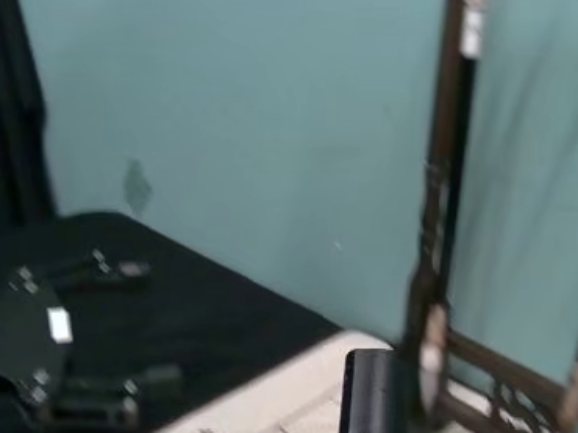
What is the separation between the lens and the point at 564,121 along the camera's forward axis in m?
0.39

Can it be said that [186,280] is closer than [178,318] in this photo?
No

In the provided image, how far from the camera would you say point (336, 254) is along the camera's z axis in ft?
1.88

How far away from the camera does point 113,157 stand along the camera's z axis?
32.59 inches

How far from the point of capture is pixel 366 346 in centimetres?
54.3

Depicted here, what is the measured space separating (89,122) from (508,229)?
60.5 cm

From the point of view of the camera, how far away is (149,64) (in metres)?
0.71

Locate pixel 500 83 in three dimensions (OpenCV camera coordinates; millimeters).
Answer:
(144, -90, 414)

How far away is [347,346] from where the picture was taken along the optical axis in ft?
1.78

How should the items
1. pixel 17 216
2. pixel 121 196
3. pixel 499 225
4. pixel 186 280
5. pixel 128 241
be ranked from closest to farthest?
pixel 499 225
pixel 186 280
pixel 128 241
pixel 121 196
pixel 17 216

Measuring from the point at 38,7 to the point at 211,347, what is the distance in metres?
0.56

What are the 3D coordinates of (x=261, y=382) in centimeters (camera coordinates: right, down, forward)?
(-2.2, 13.6, 49.8)

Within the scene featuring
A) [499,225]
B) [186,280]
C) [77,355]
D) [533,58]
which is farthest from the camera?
[186,280]

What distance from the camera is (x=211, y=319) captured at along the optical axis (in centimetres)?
59.2

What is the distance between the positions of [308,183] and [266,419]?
0.734 feet

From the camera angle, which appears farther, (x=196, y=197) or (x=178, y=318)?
(x=196, y=197)

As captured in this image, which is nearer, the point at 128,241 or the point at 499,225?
the point at 499,225

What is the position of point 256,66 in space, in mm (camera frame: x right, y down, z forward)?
(-28, -138, 590)

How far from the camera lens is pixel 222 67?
2.051 feet

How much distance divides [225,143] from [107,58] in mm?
224

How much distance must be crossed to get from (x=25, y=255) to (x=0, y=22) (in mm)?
346

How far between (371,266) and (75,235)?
414 mm

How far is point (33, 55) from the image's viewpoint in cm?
90.9
